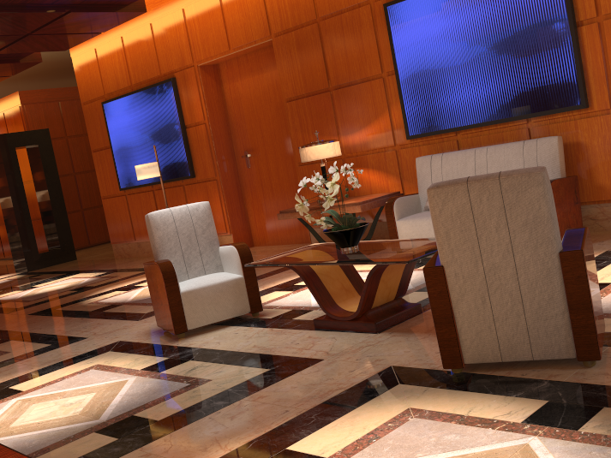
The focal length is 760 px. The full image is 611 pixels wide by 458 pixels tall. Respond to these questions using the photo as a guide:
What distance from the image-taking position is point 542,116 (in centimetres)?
708

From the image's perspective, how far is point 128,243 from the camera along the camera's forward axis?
1263 cm

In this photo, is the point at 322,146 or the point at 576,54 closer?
the point at 576,54

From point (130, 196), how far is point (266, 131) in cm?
313

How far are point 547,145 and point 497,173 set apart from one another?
365cm

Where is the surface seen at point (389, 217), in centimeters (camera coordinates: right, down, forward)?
(84, -11, 764)

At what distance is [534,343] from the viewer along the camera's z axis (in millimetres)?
3568

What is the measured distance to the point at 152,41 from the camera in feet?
36.0

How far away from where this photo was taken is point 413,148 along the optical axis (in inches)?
321

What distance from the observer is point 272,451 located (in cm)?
323

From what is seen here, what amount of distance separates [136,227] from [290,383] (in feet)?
28.2

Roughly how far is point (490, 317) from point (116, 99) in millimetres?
9410

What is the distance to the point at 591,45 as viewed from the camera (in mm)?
6624

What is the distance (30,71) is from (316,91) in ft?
35.6

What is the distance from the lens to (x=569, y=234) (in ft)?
12.0

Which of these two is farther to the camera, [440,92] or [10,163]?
[10,163]

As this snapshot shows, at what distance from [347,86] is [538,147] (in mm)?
2573

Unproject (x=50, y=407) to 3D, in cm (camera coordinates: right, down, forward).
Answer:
(-153, 107, 455)

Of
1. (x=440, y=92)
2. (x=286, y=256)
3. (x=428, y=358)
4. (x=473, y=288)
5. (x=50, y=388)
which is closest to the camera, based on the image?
(x=473, y=288)

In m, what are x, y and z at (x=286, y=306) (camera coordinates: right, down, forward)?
(-0.15, 0.63, 6.24)

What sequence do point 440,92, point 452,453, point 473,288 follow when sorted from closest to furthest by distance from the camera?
point 452,453, point 473,288, point 440,92

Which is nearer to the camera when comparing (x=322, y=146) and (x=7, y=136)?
(x=322, y=146)

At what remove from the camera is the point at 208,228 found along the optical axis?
6273 mm
